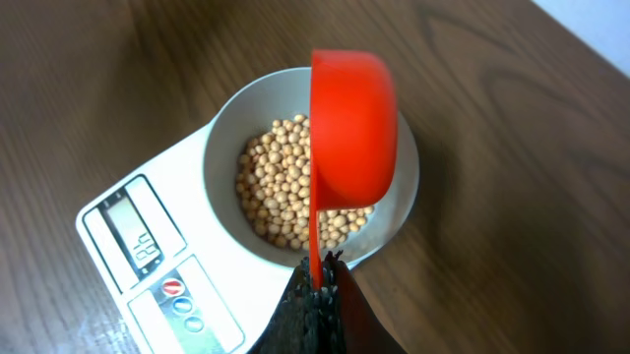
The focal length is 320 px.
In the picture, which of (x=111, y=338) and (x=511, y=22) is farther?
(x=511, y=22)

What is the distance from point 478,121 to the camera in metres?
0.284

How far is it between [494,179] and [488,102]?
0.074m

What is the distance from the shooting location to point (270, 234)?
0.199 meters

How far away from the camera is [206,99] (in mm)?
283

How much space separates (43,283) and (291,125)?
0.214 meters

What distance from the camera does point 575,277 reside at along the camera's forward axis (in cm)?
24.2

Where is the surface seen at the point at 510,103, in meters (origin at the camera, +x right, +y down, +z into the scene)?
(0.182, -0.066, 0.291)

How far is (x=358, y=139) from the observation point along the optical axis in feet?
0.312

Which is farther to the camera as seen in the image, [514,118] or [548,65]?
[548,65]

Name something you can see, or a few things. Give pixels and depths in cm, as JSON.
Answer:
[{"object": "bowl", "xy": [223, 162], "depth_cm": 19.6}, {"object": "red scoop", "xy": [353, 129], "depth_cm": 9.5}]

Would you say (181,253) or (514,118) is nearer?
(181,253)

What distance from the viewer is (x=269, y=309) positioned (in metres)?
0.207

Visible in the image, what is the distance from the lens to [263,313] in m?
0.206

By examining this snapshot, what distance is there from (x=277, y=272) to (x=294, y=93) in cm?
11.9

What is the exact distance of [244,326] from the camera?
0.205 metres

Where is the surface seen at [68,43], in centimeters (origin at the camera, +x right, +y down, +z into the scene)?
(-23.0, -12.5, 29.9)

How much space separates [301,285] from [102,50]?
32.3cm
